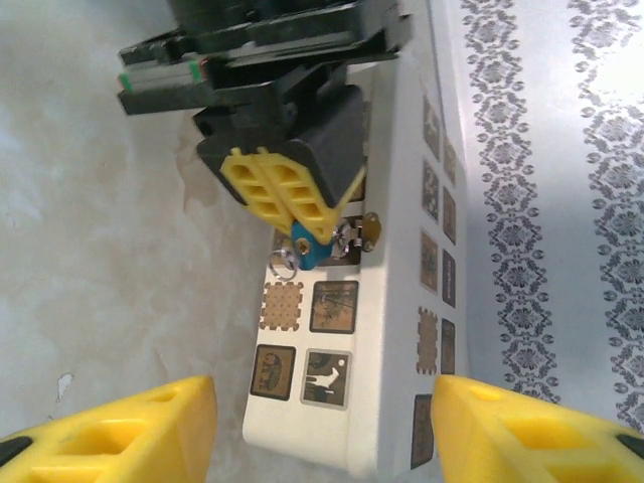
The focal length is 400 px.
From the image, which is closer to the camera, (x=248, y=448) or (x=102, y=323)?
(x=102, y=323)

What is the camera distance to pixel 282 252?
0.785 feet

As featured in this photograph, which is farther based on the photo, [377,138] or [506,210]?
[506,210]

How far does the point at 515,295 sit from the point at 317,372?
462 mm

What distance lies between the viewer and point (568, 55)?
0.519 meters

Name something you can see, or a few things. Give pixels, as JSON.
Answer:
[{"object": "key ring", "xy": [286, 263]}]

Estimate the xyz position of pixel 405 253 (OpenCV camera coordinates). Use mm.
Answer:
(49, 4, 232)

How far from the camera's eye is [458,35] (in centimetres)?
59.8

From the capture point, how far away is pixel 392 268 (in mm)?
214

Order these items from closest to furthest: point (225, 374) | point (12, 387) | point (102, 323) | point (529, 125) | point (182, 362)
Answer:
point (12, 387) < point (102, 323) < point (182, 362) < point (225, 374) < point (529, 125)

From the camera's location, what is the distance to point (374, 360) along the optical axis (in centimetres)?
19.3

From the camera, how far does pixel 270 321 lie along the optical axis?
0.235 metres

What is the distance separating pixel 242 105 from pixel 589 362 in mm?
584

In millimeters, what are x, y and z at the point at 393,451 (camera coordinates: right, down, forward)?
(35, 101, 194)

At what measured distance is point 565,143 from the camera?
20.70 inches

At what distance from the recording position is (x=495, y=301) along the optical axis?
0.588m

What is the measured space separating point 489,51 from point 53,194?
599 mm

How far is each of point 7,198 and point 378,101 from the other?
20.0cm
